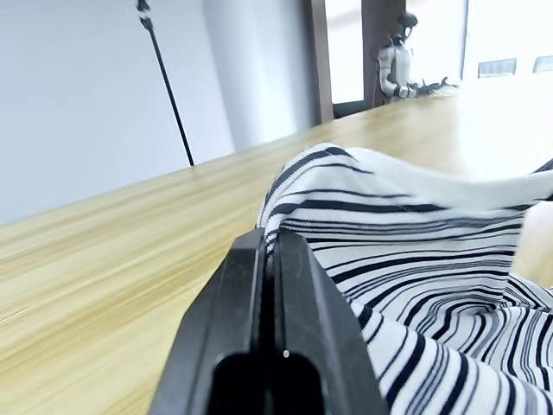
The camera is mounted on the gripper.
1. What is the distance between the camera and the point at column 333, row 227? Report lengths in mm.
About 114 mm.
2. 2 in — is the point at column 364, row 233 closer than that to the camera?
No.
